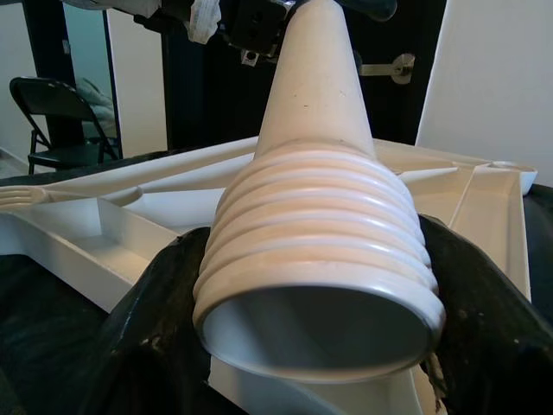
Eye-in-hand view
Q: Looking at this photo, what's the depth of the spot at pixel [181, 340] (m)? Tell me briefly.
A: Roughly 0.061 meters from the viewpoint.
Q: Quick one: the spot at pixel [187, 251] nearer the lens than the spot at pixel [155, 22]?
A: Yes
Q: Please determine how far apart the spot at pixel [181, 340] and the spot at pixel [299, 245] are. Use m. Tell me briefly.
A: That's roughly 0.027 meters.
